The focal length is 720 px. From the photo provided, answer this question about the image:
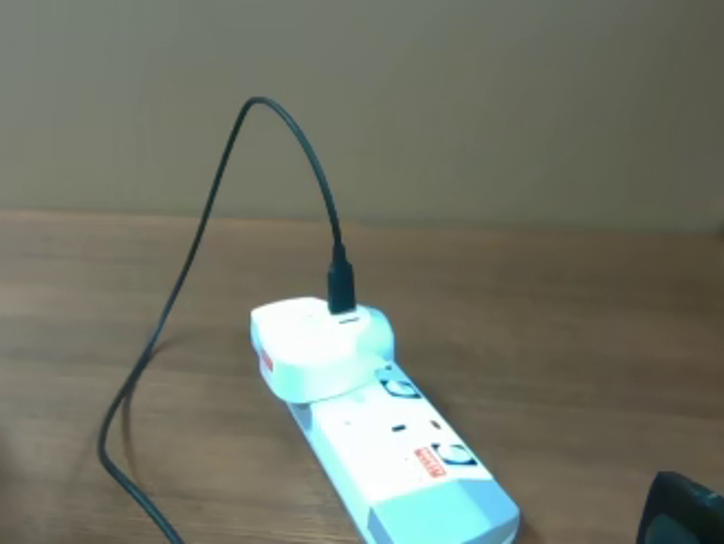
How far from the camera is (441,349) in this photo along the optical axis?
470mm

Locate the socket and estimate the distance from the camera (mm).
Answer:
(395, 454), 340 mm

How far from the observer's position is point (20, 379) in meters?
0.417

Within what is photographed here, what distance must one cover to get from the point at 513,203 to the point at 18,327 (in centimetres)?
41.7

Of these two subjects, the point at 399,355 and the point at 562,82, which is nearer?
the point at 399,355

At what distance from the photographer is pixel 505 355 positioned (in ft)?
1.528

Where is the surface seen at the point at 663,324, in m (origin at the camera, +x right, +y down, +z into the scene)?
(0.204, 0.035, 0.508)

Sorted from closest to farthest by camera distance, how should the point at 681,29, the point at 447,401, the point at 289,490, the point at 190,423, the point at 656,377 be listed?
1. the point at 289,490
2. the point at 190,423
3. the point at 447,401
4. the point at 656,377
5. the point at 681,29

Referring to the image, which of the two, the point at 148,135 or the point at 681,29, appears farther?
the point at 148,135

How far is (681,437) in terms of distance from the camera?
0.405m

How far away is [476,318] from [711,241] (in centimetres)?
26.0

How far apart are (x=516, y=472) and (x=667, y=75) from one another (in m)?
0.375

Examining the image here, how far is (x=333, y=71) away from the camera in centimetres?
58.8

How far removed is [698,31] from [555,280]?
22.5 centimetres

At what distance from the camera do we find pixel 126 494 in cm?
34.2

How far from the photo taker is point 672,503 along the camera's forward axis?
0.093 metres

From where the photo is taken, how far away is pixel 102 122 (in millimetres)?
609

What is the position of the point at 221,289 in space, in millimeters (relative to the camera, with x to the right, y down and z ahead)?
(-105, 13, 524)

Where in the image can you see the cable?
(179, 289)
